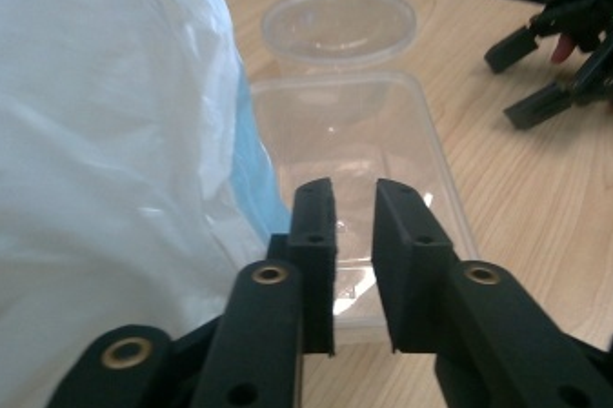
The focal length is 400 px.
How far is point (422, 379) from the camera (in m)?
0.199
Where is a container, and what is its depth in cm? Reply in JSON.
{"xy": [339, 30], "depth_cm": 35.4}
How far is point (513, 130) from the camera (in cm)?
31.1
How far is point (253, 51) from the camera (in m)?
0.405
